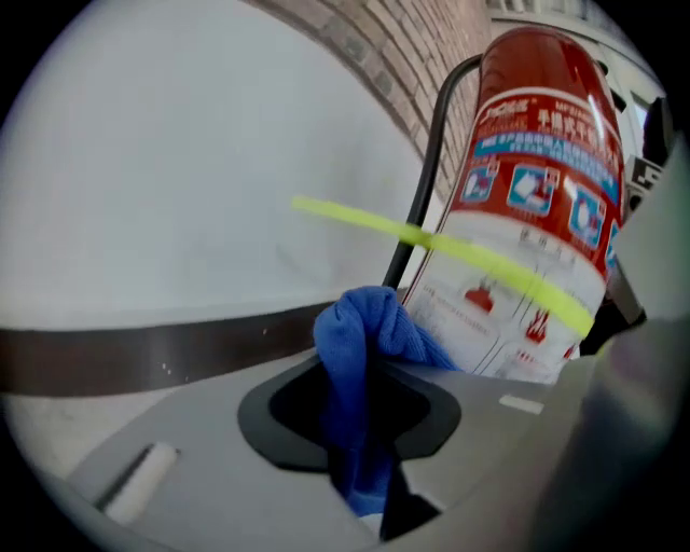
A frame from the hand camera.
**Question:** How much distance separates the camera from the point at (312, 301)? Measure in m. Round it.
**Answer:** 0.20 m.

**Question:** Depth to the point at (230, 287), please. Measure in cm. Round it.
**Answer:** 12 cm.

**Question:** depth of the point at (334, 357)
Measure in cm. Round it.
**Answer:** 8 cm.

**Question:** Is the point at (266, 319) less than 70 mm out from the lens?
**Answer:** No.

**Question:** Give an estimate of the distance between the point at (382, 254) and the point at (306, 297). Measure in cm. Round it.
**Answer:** 16 cm.

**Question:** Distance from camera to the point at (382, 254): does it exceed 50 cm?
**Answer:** No.

